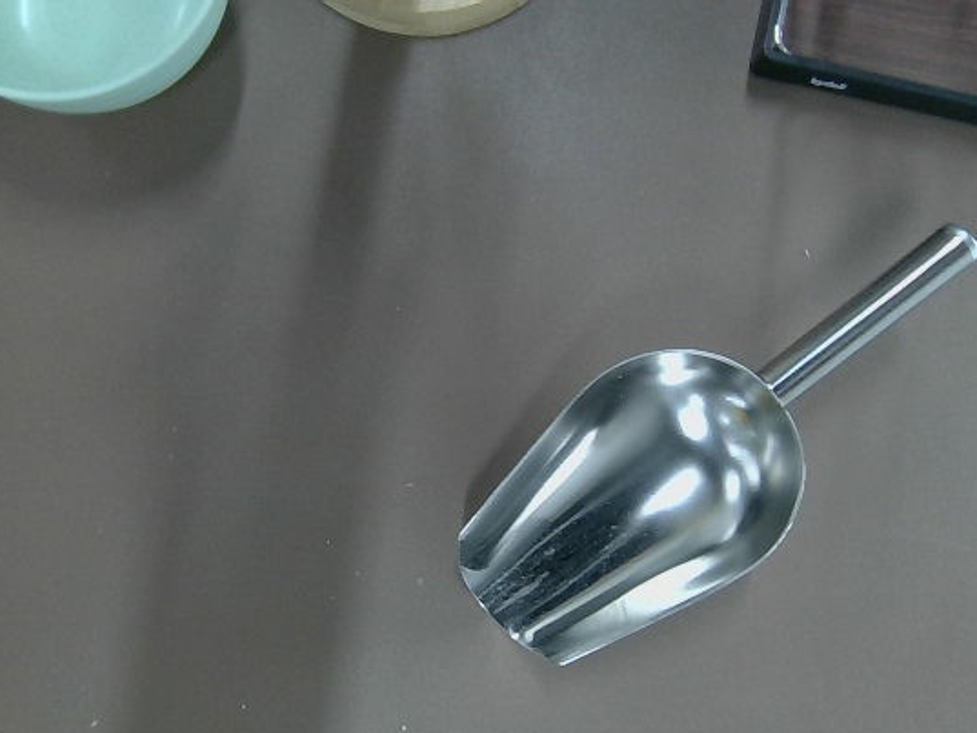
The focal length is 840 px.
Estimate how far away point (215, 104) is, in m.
0.369
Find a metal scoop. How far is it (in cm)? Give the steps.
Position in the image: (644, 501)
Opposite edges: (688, 350), (785, 535)
Apparent span = √((785 − 688)² + (535 − 350)²) = 209 px
Physical span ≈ 8.2 cm
Distance = focal length × physical span ÷ apparent span = 840 × 8.2 ÷ 209 = 33.0 cm
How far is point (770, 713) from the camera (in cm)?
36.7
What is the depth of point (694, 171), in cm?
37.2
